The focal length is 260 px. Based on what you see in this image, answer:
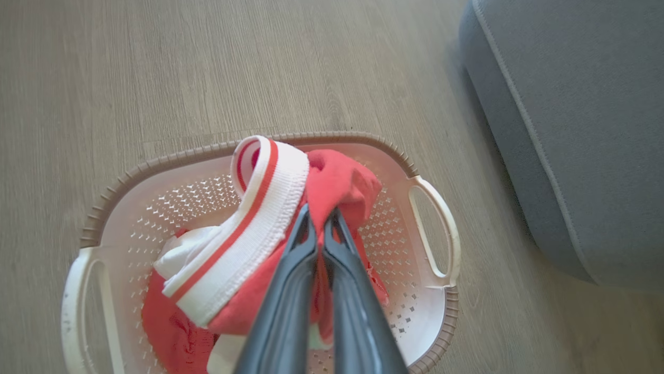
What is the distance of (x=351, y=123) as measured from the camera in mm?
440

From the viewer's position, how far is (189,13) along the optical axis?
0.395 meters

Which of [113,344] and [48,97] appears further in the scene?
[48,97]

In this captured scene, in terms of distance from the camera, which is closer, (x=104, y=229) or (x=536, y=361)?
(x=104, y=229)

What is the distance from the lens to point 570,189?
370 millimetres

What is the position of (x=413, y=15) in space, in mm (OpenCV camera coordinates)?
(181, -381, 553)

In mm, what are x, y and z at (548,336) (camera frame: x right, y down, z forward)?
(403, 278, 472)

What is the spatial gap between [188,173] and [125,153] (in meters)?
0.185

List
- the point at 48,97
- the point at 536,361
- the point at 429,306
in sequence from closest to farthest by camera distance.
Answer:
the point at 429,306
the point at 48,97
the point at 536,361

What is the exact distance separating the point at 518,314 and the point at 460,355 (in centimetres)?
14.7

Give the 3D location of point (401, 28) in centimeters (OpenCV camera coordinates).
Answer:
(14.7, -33.7, 53.2)

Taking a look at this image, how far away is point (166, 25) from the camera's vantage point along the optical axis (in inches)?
14.91

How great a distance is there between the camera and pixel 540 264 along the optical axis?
503 mm

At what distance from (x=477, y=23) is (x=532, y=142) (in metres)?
0.229

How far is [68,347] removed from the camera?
5.69 inches

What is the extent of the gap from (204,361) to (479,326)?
0.416 m

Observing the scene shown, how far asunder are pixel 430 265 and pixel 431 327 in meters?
0.058

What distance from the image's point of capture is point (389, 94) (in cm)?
48.0

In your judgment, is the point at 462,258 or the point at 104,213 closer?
the point at 104,213

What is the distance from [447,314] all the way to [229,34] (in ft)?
1.609

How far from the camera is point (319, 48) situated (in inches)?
17.95

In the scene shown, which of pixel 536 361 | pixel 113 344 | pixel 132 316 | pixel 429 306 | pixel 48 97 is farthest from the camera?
pixel 536 361

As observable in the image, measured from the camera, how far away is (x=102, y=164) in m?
0.315
